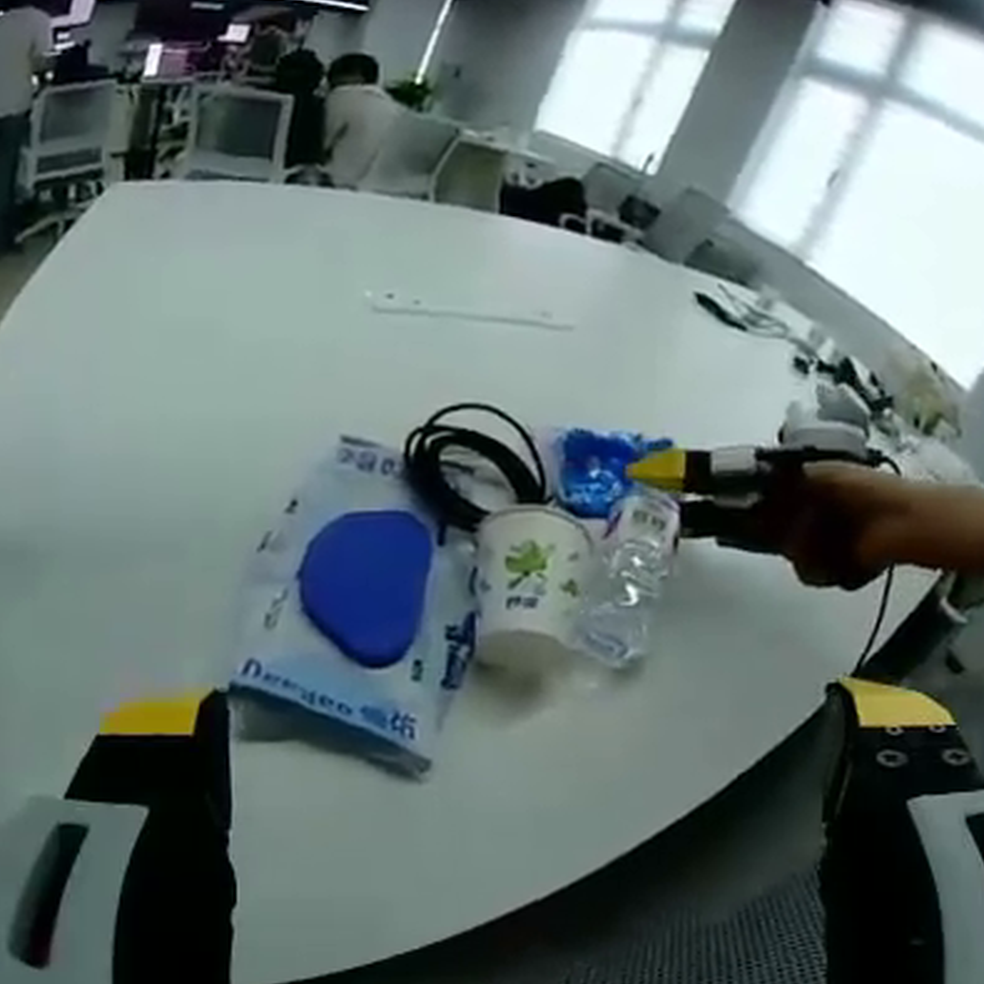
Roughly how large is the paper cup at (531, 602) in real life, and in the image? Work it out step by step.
Actual size ≈ 9.6 cm
Endpoints: (527, 674), (537, 507)
Apparent size = √((537 - 527)² + (674 - 507)²) = 167 px
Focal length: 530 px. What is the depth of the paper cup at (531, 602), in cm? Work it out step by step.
Distance = focal length × actual size / apparent size = 530 × 9.6 / 167 = 30.5 cm
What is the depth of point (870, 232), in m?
1.979
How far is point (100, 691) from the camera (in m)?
0.187
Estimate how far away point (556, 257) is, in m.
1.019
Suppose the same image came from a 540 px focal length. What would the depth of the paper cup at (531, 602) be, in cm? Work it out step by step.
Distance = focal length × actual size / apparent size = 540 × 9.6 / 167 = 31.0 cm
